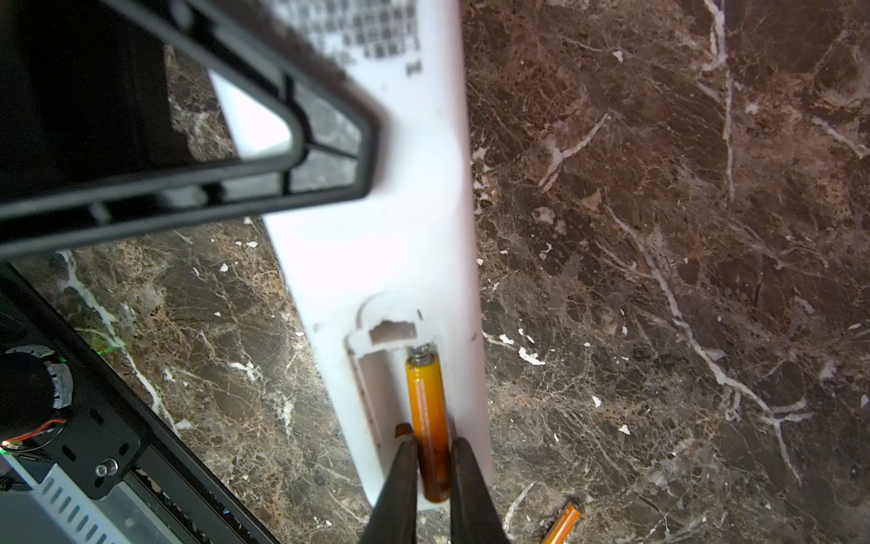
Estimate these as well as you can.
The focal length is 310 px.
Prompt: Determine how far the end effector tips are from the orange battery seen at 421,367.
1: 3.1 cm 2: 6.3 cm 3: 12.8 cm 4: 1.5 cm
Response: 1

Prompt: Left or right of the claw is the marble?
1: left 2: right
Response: 2

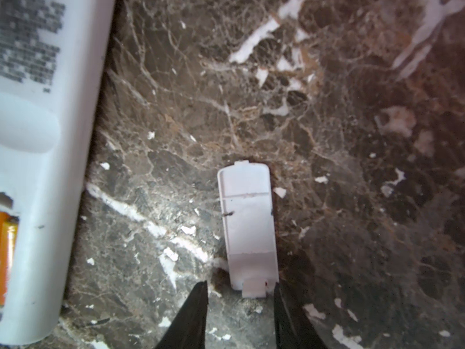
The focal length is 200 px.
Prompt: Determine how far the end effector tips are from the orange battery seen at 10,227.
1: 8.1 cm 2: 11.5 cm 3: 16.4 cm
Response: 2

